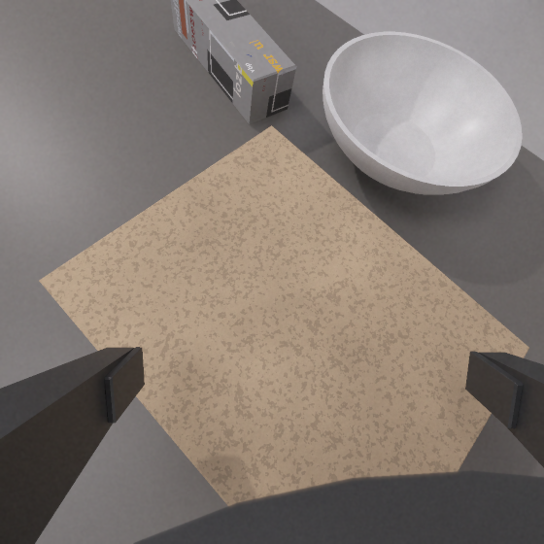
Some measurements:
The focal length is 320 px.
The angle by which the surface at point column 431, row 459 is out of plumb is 90°.
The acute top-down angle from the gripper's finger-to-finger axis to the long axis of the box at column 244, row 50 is 55°.
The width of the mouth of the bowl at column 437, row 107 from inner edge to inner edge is 12 centimetres.
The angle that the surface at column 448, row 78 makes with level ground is 60°.
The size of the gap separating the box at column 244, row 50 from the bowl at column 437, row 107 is 2 centimetres.
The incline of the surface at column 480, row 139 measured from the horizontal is 52°.
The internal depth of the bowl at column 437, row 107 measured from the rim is 4 centimetres.
